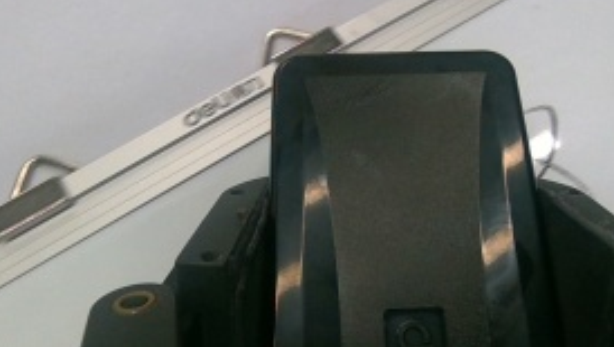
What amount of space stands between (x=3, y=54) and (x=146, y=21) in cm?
4.5

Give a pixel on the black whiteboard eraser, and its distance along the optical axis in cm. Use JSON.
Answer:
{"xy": [399, 242], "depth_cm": 7.5}

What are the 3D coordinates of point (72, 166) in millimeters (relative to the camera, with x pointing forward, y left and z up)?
(142, 65, 2)

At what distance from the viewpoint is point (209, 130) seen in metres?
0.127

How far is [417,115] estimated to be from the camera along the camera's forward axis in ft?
0.277

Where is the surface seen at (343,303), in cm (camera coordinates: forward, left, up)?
(7.1, -0.6, -1.9)

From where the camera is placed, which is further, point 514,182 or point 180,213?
point 180,213

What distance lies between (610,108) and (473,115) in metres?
0.067

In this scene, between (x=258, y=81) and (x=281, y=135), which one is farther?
(x=258, y=81)

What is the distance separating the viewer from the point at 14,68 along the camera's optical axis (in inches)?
6.27

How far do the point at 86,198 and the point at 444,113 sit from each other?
0.289 feet

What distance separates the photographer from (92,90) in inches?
5.99

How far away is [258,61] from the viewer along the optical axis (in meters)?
0.150

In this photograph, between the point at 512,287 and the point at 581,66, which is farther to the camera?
the point at 581,66

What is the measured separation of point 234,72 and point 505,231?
99mm

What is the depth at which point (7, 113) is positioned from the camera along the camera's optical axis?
15.2 cm

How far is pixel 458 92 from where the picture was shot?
86 millimetres

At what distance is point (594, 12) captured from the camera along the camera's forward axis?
5.44 inches
